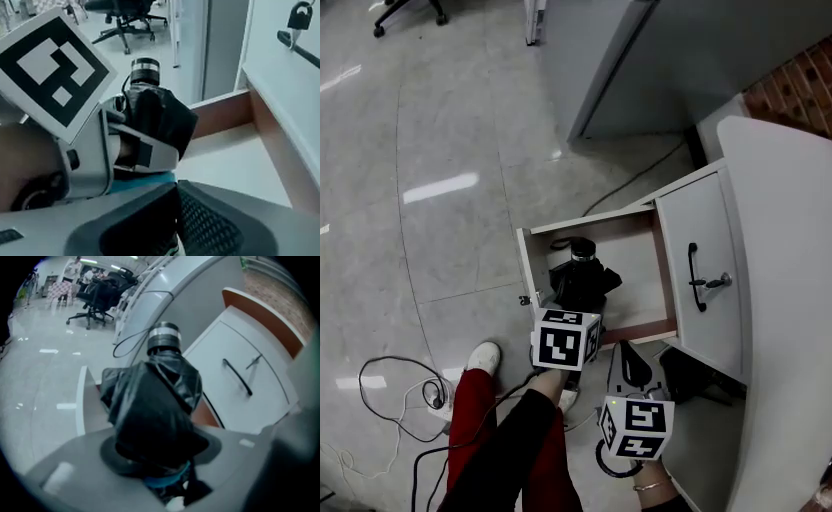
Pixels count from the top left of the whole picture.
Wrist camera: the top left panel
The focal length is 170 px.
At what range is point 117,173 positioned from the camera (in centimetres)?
16.2

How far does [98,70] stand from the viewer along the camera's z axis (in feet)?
0.363

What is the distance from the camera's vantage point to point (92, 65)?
0.353 ft

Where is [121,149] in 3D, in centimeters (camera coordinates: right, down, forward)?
(-3.1, 1.8, 14.3)

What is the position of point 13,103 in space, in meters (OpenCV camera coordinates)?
(-0.076, -0.010, 0.077)

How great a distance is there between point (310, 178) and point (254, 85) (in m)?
0.160

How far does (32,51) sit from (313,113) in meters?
0.229

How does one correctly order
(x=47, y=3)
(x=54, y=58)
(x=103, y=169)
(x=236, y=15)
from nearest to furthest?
(x=54, y=58)
(x=103, y=169)
(x=236, y=15)
(x=47, y=3)

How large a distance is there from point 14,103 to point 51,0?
330.9 cm

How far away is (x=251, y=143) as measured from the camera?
34.3 cm

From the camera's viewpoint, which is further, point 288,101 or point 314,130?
point 288,101

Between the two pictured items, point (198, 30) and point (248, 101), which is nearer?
point (248, 101)

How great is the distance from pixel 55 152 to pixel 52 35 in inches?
2.87

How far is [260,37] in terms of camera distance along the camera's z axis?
0.207 m

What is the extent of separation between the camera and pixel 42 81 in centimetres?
8.2

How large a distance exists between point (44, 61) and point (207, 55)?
0.602 meters

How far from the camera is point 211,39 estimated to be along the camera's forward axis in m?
0.536

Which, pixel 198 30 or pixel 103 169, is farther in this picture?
pixel 198 30

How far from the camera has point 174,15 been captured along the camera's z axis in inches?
36.57

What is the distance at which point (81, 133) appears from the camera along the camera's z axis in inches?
4.02

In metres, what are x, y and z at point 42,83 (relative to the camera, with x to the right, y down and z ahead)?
(-0.063, -0.021, 0.083)

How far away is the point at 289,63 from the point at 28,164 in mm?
255

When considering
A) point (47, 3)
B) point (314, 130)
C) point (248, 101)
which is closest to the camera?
point (314, 130)
